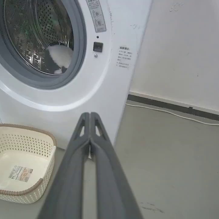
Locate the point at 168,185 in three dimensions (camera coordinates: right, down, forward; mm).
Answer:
(232, 305, 629)

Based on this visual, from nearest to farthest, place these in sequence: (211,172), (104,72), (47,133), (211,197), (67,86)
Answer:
(104,72) → (67,86) → (47,133) → (211,197) → (211,172)

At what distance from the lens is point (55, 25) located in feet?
2.27

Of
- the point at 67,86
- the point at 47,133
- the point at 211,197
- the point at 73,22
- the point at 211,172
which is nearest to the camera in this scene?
the point at 73,22

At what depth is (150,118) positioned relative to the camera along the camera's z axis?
0.94 meters

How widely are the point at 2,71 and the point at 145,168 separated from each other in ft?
2.26

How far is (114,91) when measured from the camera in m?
0.40

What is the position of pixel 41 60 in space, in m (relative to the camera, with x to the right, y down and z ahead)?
(-0.303, -0.223, 0.626)

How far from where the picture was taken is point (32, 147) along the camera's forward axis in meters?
0.59

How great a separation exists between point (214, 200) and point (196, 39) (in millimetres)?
697

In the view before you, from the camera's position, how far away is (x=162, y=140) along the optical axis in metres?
0.82

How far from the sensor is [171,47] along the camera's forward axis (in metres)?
0.80

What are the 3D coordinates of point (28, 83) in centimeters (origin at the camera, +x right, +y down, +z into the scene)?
(-28.0, -9.1, 47.7)

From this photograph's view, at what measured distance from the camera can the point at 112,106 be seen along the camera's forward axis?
431 mm

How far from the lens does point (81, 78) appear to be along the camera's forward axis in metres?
0.42

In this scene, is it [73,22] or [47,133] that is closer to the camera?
[73,22]

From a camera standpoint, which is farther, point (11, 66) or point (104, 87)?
point (11, 66)

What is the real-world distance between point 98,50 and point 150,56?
22.11 inches

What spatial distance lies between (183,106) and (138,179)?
1.840 feet

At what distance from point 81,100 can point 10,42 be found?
0.34m

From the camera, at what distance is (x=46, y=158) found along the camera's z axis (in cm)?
59.8

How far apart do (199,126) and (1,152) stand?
41.39 inches

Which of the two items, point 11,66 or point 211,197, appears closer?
point 11,66
